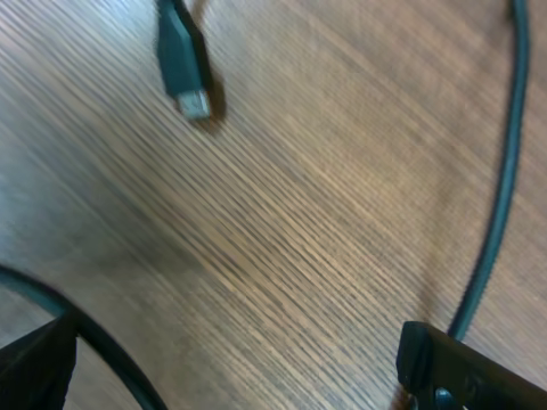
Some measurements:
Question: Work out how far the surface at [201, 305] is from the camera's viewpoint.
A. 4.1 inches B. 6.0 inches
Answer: B. 6.0 inches

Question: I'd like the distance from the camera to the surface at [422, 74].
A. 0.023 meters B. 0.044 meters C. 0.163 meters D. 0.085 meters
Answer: C. 0.163 meters

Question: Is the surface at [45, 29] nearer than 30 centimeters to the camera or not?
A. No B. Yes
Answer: B. Yes

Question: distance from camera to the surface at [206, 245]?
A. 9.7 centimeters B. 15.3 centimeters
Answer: B. 15.3 centimeters

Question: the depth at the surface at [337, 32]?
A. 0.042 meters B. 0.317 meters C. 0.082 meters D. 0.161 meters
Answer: D. 0.161 meters

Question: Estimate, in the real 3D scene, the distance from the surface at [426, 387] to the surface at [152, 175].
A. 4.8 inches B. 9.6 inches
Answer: A. 4.8 inches

